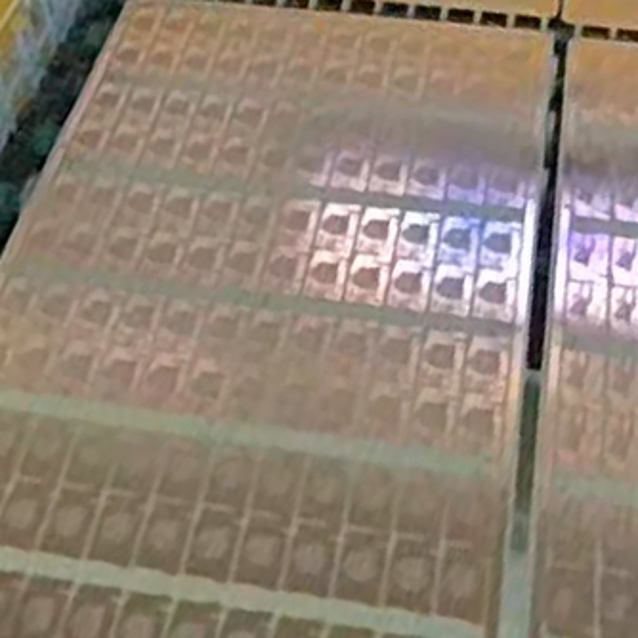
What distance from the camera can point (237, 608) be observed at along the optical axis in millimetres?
571

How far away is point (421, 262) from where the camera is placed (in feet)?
2.269

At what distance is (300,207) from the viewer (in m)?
0.714

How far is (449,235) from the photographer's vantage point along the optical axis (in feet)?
2.305

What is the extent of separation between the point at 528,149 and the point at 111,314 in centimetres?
27.9

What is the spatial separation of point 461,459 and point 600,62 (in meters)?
0.333

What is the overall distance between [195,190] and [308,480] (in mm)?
212

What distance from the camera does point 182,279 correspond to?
0.685 metres

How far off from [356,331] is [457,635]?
6.88 inches

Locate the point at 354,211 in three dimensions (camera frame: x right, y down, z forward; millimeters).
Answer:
(21, -65, 714)

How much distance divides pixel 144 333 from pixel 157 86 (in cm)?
20.9

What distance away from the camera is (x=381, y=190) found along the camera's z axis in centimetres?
72.6

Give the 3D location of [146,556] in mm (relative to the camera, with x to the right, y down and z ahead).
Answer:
(-83, 114, 589)

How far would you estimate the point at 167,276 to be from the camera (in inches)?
27.00

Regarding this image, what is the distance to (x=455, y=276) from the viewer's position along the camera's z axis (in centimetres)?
68.4

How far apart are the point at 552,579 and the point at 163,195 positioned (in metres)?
0.324

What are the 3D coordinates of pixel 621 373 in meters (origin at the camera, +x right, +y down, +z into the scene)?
(0.163, 0.029, 0.643)

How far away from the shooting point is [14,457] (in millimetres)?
622
